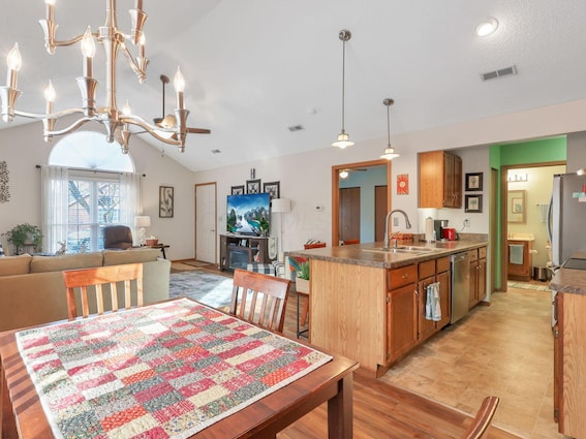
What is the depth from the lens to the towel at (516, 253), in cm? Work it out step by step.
Edge pixels: (516, 244), (516, 264)
Real span across the line of sight ≈ 38.3 cm
Span in the image = 264 - 244 = 20 px
Focal length ≈ 330 px
Depth = focal length · real span / span in the image = 330 · 38.3 / 20 = 631.9 cm
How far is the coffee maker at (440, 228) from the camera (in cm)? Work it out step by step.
Edge pixels: (439, 219), (439, 240)
Real span across the line of sight ≈ 30.5 cm
Span in the image = 240 - 219 = 21 px
Depth = focal length · real span / span in the image = 330 · 30.5 / 21 = 479.3 cm
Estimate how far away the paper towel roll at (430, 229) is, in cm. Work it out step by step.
Edge pixels: (429, 216), (429, 242)
Real span across the line of sight ≈ 32.4 cm
Span in the image = 242 - 216 = 26 px
Depth = focal length · real span / span in the image = 330 · 32.4 / 26 = 411.2 cm
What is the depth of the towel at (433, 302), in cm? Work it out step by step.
Edge pixels: (434, 282), (434, 321)
Real span across the line of sight ≈ 35.0 cm
Span in the image = 321 - 282 = 39 px
Depth = focal length · real span / span in the image = 330 · 35.0 / 39 = 296.2 cm
